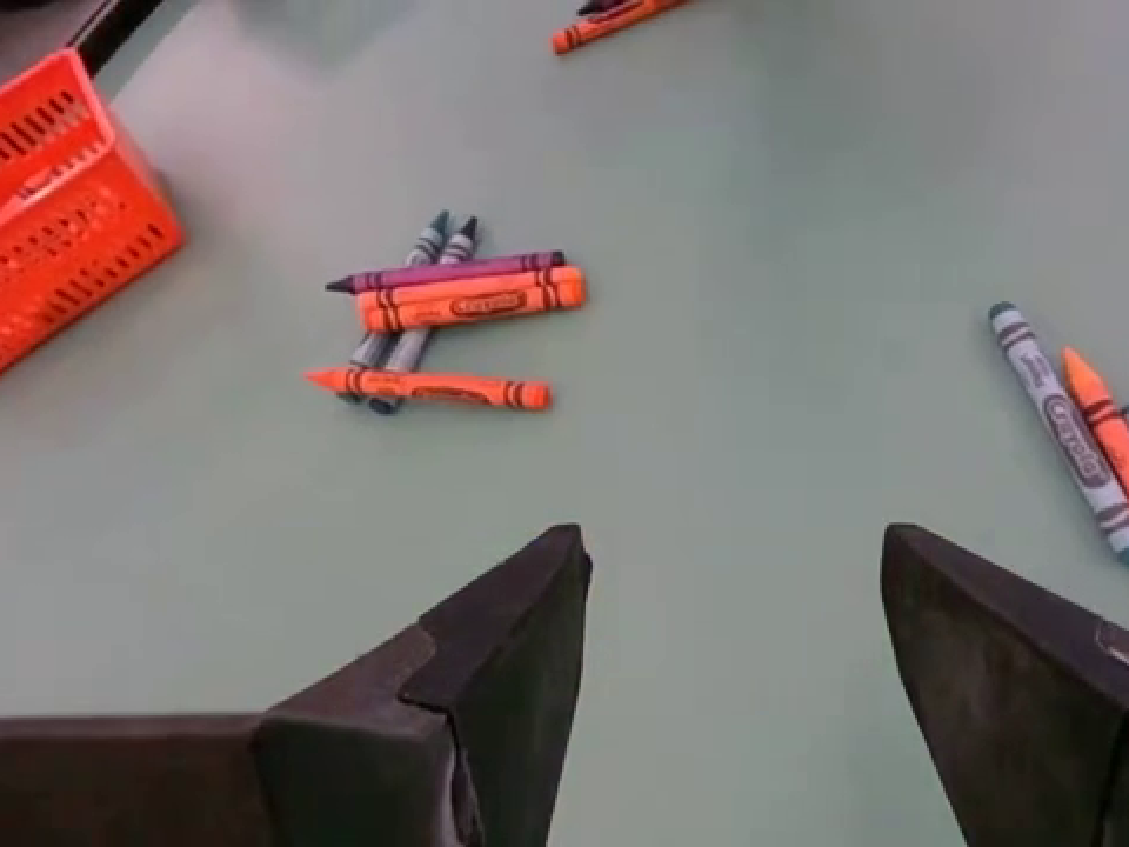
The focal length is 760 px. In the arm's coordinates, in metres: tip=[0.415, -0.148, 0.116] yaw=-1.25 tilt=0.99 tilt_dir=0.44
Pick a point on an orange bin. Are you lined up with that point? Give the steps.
Orange bin: pixel (41, 222)
Where the gripper would land if lowered straight down: (777, 750)
Offset right in the image ≈ -0.290 m
Offset up in the image ≈ 0.213 m
Image right, in the arm's axes = (cos(yaw), sin(yaw)) = (cos(-1.25), sin(-1.25)) = (0.315, -0.949)
Image up, in the arm's axes = (-sin(yaw), cos(yaw)) = (0.949, 0.315)
Move = offset right × image right + offset up × image up = -0.290 × (0.315, -0.949) + 0.213 × (0.949, 0.315) = (0.111, 0.342) m
Target = tip + move = (0.415, -0.148) + (0.111, 0.342) = (0.526, 0.194) m
Distance to move = √(0.111² + 0.342²) = 0.360 m
Lined up (within 0.02 m)? 0.360 ≥ 0.02, so no
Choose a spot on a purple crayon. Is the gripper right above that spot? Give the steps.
Purple crayon: pixel (377, 281)
Where the gripper would land if lowered straight down: (777, 750)
Offset right in the image ≈ -0.136 m
Offset up in the image ≈ 0.169 m
Image right, in the arm's axes = (cos(yaw), sin(yaw)) = (cos(-1.25), sin(-1.25)) = (0.315, -0.949)
Image up, in the arm's axes = (-sin(yaw), cos(yaw)) = (0.949, 0.315)
Move = offset right × image right + offset up × image up = -0.136 × (0.315, -0.949) + 0.169 × (0.949, 0.315) = (0.118, 0.182) m
Target = tip + move = (0.415, -0.148) + (0.118, 0.182) = (0.533, 0.034) m
Distance to move = √(0.118² + 0.182²) = 0.217 m
Lined up (within 0.02 m)? 0.217 ≥ 0.02, so no
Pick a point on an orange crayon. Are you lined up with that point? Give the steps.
Orange crayon: pixel (511, 302)
Where the gripper would land if lowered straight down: (777, 750)
Offset right in the image ≈ -0.082 m
Offset up in the image ≈ 0.156 m
Image right, in the arm's axes = (cos(yaw), sin(yaw)) = (cos(-1.25), sin(-1.25)) = (0.315, -0.949)
Image up, in the arm's axes = (-sin(yaw), cos(yaw)) = (0.949, 0.315)
Move = offset right × image right + offset up × image up = -0.082 × (0.315, -0.949) + 0.156 × (0.949, 0.315) = (0.122, 0.127) m
Target = tip + move = (0.415, -0.148) + (0.122, 0.127) = (0.537, -0.021) m
Distance to move = √(0.122² + 0.127²) = 0.176 m
Lined up (within 0.02 m)? 0.176 ≥ 0.02, so no
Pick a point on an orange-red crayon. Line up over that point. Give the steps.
Orange-red crayon: pixel (365, 379)
Where the gripper would land if lowered straight down: (777, 750)
Offset right in the image ≈ -0.136 m
Offset up in the image ≈ 0.130 m
Image right, in the arm's axes = (cos(yaw), sin(yaw)) = (cos(-1.25), sin(-1.25)) = (0.315, -0.949)
Image up, in the arm's axes = (-sin(yaw), cos(yaw)) = (0.949, 0.315)
Move = offset right × image right + offset up × image up = -0.136 × (0.315, -0.949) + 0.130 × (0.949, 0.315) = (0.081, 0.170) m
Target = tip + move = (0.415, -0.148) + (0.081, 0.170) = (0.496, 0.022) m
Distance to move = √(0.081² + 0.170²) = 0.188 m
Lined up before the move (within 0.02 m)? 0.188 ≥ 0.02, so no
